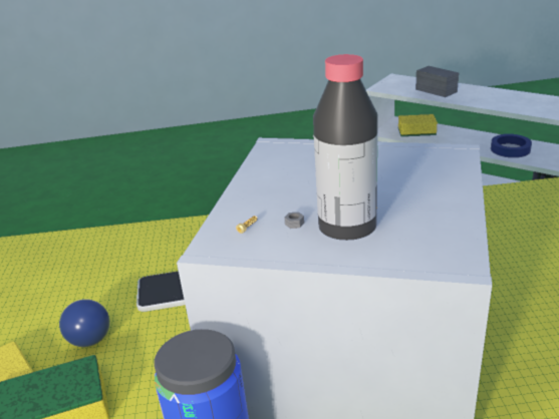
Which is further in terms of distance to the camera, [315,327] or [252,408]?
[252,408]

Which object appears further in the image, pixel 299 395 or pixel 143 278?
pixel 143 278

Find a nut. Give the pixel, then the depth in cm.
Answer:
[294, 220], 56.4 cm

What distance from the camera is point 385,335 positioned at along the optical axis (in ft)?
1.702

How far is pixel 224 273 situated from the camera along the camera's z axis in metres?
0.526

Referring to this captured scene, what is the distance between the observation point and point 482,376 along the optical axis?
659 millimetres

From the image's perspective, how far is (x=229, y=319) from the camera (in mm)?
551

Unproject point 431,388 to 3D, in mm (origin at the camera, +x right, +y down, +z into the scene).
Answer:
(136, 161, 537)

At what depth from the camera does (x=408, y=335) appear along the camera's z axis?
1.682 ft

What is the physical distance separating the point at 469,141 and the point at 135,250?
1082mm

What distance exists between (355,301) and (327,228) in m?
0.074

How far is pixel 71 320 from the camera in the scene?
0.727 meters

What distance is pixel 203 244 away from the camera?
556 millimetres

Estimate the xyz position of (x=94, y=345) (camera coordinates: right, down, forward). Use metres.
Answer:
(-0.227, 0.168, 0.760)

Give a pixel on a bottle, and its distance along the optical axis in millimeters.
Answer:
(345, 152), 501 millimeters

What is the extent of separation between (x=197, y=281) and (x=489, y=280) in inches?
9.69

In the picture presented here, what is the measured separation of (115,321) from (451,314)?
470 mm

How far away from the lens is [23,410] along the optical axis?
0.623 meters
